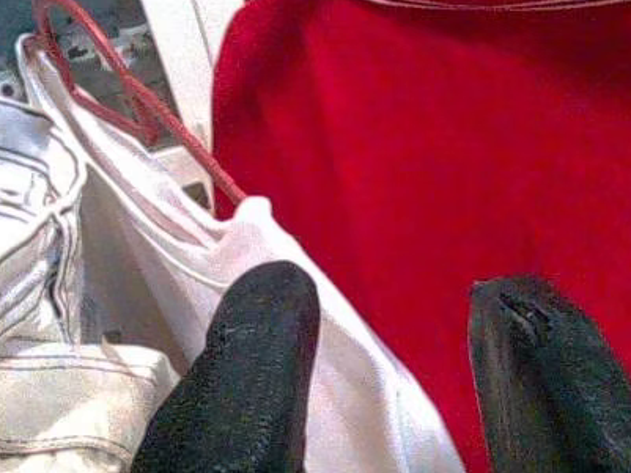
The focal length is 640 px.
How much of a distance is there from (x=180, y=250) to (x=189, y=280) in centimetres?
1.3

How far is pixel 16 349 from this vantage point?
20.5 centimetres

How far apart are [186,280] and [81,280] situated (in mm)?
40

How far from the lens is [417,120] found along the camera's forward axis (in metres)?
0.351

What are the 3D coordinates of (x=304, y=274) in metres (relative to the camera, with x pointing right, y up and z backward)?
(-0.002, -0.006, -0.097)

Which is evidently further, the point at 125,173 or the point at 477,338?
the point at 125,173

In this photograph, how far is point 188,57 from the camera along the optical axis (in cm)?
81.6

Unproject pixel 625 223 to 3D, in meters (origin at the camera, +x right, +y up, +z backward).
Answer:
(0.160, 0.006, -0.324)

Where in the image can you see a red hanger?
[98, 43]

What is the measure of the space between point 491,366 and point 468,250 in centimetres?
29.9

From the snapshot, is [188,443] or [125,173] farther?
[125,173]

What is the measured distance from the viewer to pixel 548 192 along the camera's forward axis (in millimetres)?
338

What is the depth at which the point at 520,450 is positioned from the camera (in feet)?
0.251

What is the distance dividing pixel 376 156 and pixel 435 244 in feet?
0.213

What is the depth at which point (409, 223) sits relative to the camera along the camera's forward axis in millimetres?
389

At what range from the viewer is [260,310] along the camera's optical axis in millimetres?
85

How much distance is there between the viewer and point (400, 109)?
0.352m

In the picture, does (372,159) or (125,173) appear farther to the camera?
(372,159)
